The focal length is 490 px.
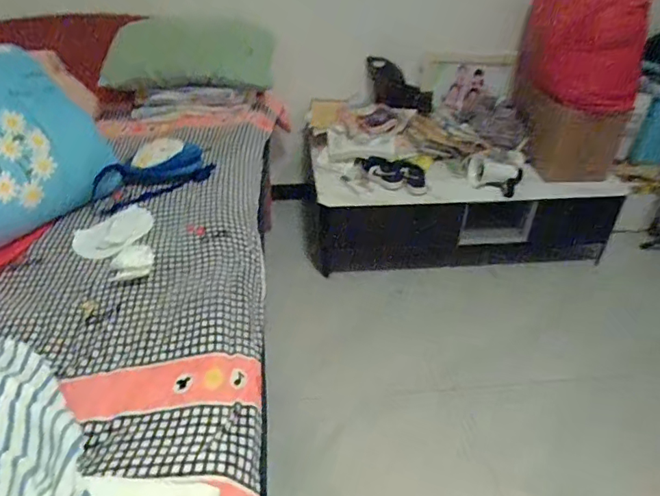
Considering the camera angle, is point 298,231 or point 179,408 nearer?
point 179,408

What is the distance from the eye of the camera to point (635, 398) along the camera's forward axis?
5.750 ft

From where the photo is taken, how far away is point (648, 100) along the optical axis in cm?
223.8

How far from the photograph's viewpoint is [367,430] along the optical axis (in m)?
1.62

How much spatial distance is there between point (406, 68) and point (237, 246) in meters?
1.19

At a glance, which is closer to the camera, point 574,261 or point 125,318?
point 125,318

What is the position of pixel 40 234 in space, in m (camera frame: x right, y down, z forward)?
(-0.808, -0.037, 1.371)

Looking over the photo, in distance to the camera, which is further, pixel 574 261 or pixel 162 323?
pixel 574 261

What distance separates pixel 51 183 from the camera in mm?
1339

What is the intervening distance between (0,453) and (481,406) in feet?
5.06

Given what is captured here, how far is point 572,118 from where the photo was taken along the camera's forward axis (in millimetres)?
2233

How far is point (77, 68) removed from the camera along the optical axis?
191.0cm

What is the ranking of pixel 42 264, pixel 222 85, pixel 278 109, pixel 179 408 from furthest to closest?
pixel 278 109 → pixel 222 85 → pixel 42 264 → pixel 179 408

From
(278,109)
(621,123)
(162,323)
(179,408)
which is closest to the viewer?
(179,408)

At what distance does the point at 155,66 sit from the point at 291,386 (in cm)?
122.6

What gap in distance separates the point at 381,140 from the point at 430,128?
23.8cm

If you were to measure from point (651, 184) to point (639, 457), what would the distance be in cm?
130.3

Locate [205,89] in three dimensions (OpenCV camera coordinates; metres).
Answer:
(-0.461, -0.588, 1.823)

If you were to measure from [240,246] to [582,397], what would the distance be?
4.512ft

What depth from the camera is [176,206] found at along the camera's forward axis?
145.0 centimetres

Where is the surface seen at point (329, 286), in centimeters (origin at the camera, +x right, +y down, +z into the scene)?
(-0.2, 17.7, 228.8)

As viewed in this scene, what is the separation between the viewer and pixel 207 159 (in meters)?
1.60

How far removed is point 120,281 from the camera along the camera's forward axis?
117.1 centimetres
